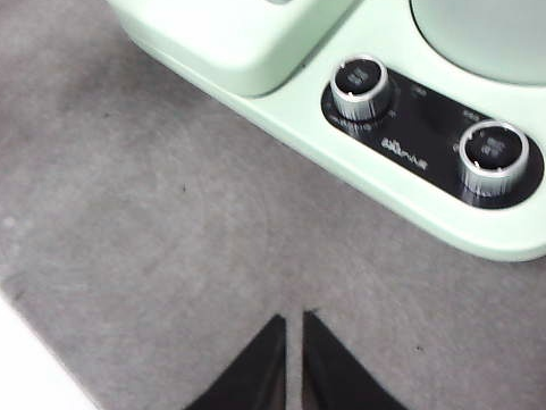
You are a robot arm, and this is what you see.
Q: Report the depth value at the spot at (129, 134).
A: ~16.9 inches
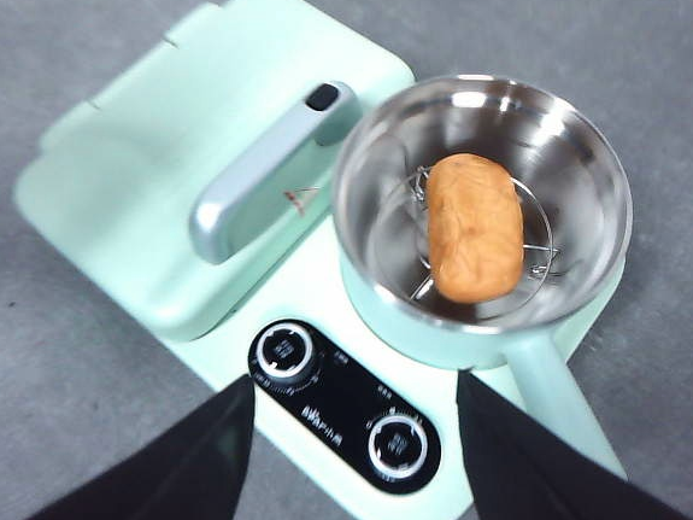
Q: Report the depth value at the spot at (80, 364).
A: ~15.9 inches
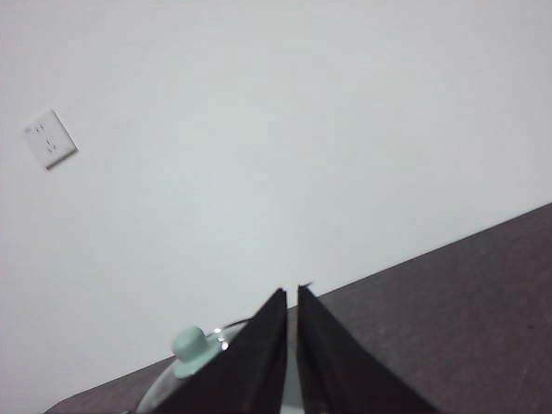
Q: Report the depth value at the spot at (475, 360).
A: ~17.5 inches
